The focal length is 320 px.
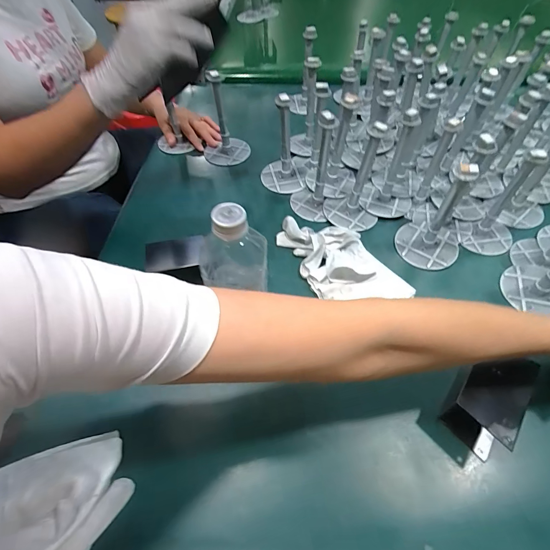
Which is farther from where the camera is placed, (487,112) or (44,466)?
(487,112)

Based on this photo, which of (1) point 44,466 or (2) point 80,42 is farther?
(2) point 80,42

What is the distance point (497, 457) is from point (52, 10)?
0.956 m

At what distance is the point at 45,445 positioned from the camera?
1.128 ft

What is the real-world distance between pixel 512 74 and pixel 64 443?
908mm

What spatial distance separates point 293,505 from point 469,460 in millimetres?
189

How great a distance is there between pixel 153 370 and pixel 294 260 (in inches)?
13.56

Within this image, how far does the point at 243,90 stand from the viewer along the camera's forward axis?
0.902 metres

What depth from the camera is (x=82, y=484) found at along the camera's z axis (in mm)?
305

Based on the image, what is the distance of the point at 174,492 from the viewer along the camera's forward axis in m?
0.322

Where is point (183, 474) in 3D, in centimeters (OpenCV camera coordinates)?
(-9.4, 20.5, 33.1)

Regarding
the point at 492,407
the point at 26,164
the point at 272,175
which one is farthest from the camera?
the point at 272,175

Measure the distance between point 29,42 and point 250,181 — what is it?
1.426 feet

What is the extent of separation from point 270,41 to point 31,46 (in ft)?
3.189

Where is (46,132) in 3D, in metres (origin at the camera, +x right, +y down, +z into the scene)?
(-0.335, -0.208, 0.471)

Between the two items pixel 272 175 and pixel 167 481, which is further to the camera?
pixel 272 175

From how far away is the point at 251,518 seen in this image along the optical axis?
1.026 feet

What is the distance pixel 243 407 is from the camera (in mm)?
367

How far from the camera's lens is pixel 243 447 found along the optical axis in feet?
1.139

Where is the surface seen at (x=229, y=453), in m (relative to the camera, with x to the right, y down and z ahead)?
(-0.049, 0.190, 0.344)

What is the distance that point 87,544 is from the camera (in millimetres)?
262

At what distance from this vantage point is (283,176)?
605 millimetres

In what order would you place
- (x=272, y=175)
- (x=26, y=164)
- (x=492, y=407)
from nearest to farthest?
1. (x=492, y=407)
2. (x=26, y=164)
3. (x=272, y=175)
